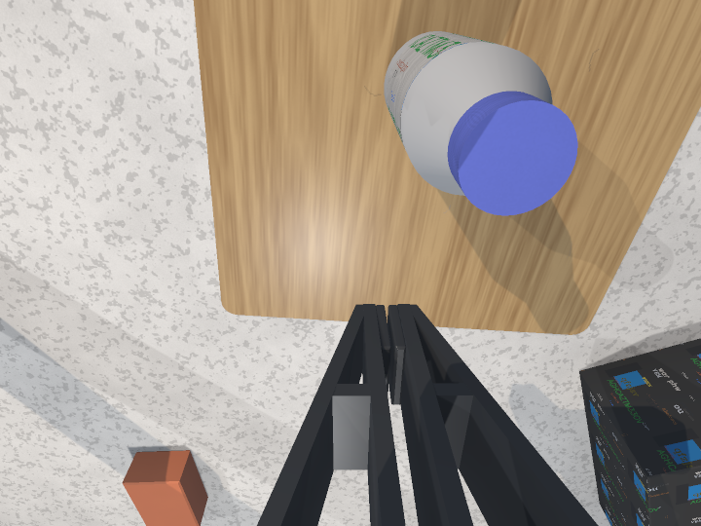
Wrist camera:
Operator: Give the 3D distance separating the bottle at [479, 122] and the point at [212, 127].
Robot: From the bottle at [479, 122] to the point at [212, 127] it is 15.9 centimetres.
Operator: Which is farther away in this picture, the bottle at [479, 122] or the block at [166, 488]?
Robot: Of the pair the bottle at [479, 122] and the block at [166, 488], the one farther out is the block.
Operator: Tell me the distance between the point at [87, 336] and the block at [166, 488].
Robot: The distance from the point at [87, 336] to the block at [166, 488] is 14.5 centimetres.
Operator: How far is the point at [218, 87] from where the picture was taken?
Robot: The distance from the camera to the point at [218, 87] comes out to 20.6 centimetres.
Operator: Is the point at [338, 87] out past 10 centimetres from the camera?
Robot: yes
